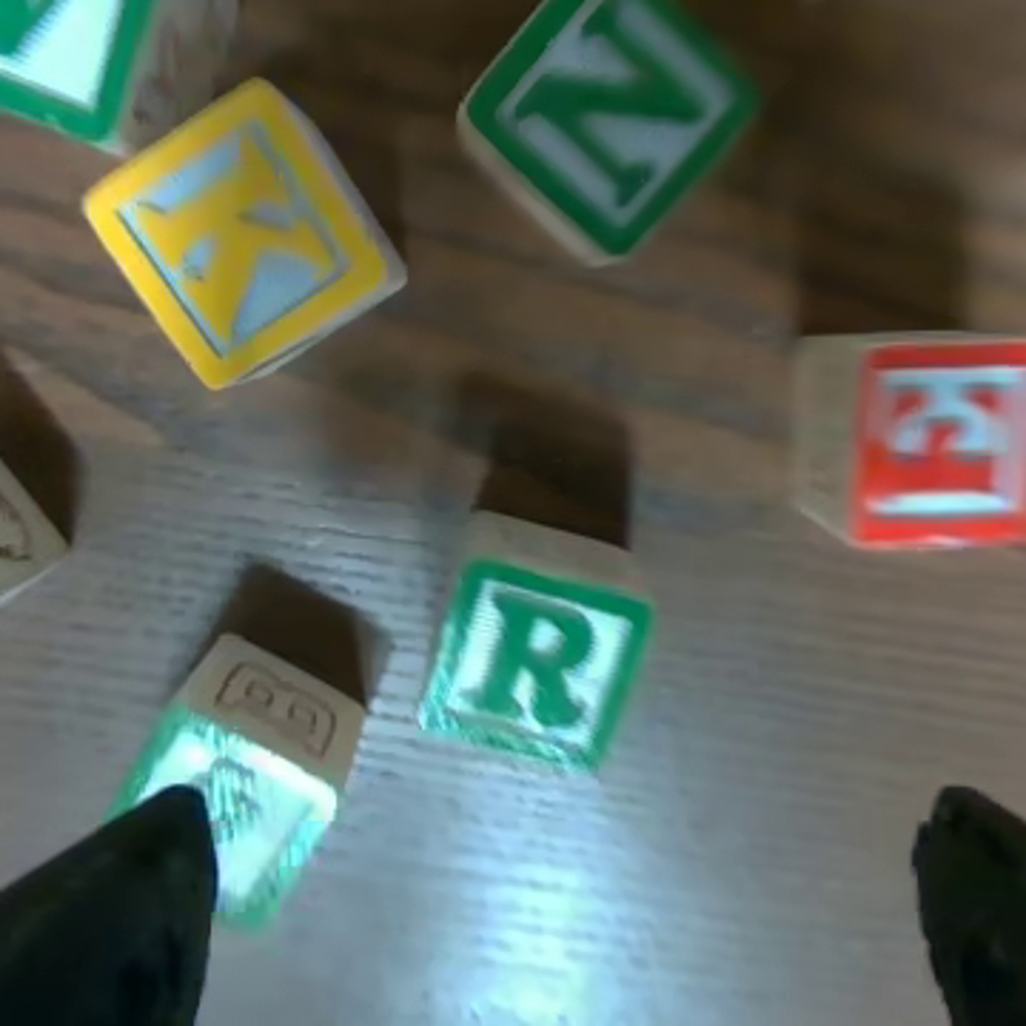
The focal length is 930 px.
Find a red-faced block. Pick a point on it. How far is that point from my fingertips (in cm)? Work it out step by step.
Where the fingertips would meet: at (550, 842), depth ≈ 9.5 cm
Red-faced block: at (924, 408), depth ≈ 13.4 cm
Ahead = object depth - fingertip depth = 13.4 - 9.5 = 3.9 cm
Right of the fingertips ≈ 5.4 cm
Down from the fingertips ≈ -4.9 cm
Straight-line distance = sqrt(ahead^2 + right^2 + down^2) = sqrt(3.9^2 + 5.4^2 + (-4.9)^2) = 8.3 cm
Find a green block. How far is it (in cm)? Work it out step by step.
Location: (548, 617)
Edge pixels: (446, 618), (639, 671)
Size in the image = sqrt((639 - 446)^2 + (671 - 618)^2) = 200 px
Actual size ≈ 3.0 cm
Depth = focal length * actual size / size in the image = 930 * 3.0 / 200 = 13.9 cm
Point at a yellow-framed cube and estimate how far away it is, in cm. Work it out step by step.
Location: (232, 223)
Edge pixels: (172, 131), (313, 342)
Size in the image = sqrt((313 - 172)^2 + (342 - 131)^2) = 254 px
Actual size ≈ 3.2 cm
Depth = focal length * actual size / size in the image = 930 * 3.2 / 254 = 11.7 cm
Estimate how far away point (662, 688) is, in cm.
17.4
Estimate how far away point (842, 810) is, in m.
0.183
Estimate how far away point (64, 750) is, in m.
0.169
